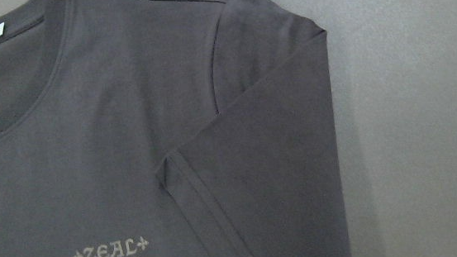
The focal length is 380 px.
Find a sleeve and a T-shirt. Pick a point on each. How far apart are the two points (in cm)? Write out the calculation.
Sleeve: at (254, 183), depth ≈ 23.2 cm
T-shirt: at (159, 183), depth ≈ 24.7 cm
Difference across the image ≈ 6.1 cm
Depth difference = 24.7 − 23.2 = 1.5 cm
Distance = √(difference across the image² + depth difference²) = √(6.1² + 1.5²) = 6.3 cm
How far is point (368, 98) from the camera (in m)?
0.227
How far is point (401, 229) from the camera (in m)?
0.210
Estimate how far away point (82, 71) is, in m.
0.276
